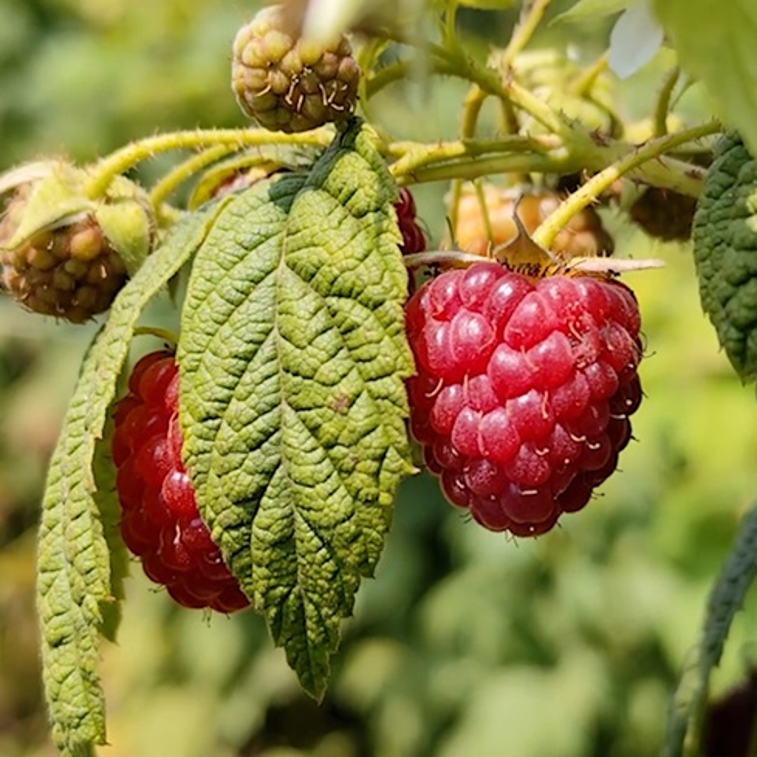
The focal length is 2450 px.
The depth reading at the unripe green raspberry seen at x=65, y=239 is 22.0 centimetres.
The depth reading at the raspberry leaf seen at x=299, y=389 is 19.4 centimetres.
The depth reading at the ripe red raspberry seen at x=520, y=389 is 20.1 centimetres.
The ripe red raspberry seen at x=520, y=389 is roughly 1.9 centimetres across.
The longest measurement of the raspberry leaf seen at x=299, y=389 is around 4.4 centimetres.
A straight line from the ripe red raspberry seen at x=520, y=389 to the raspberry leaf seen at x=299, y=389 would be 1.9 centimetres long.
